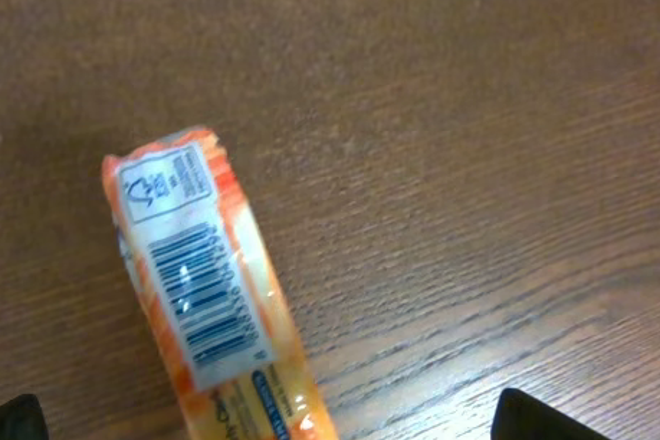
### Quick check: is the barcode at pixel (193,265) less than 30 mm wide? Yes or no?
Yes.

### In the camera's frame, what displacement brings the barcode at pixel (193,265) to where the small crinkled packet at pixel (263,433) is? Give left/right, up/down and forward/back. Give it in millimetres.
13 mm to the right; 31 mm down; 1 mm back.

